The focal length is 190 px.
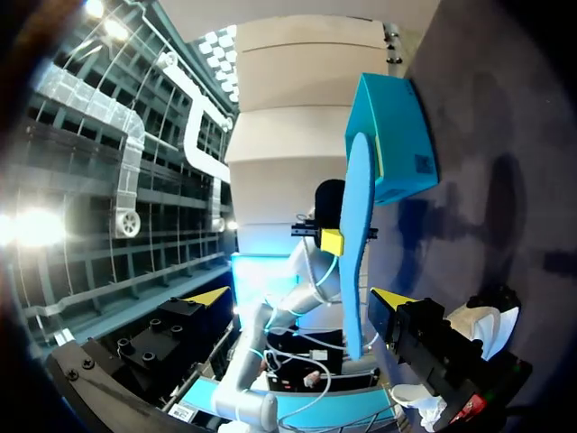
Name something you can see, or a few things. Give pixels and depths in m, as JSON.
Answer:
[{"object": "insole", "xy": [354, 226], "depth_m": 0.168}]

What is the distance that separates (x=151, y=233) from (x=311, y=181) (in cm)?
461.1

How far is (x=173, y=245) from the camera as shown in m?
4.781

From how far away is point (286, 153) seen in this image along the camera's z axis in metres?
1.632

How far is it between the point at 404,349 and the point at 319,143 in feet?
5.788

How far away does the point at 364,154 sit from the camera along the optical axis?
15.3 cm

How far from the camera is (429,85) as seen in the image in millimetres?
270

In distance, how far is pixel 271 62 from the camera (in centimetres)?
144.4

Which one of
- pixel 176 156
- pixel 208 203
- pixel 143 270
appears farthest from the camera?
pixel 208 203

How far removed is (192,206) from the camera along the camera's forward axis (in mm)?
5440

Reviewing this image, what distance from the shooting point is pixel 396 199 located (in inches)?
21.26

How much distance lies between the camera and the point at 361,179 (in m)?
0.158

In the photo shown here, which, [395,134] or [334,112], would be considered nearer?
[395,134]

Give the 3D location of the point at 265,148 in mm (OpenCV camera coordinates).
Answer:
(-335, -692, 1673)

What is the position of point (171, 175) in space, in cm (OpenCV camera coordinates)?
(-364.1, -131.0, 433.3)

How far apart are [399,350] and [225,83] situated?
6.512 m

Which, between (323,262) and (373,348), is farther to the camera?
(373,348)

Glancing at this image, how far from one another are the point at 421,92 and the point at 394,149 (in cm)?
19.8
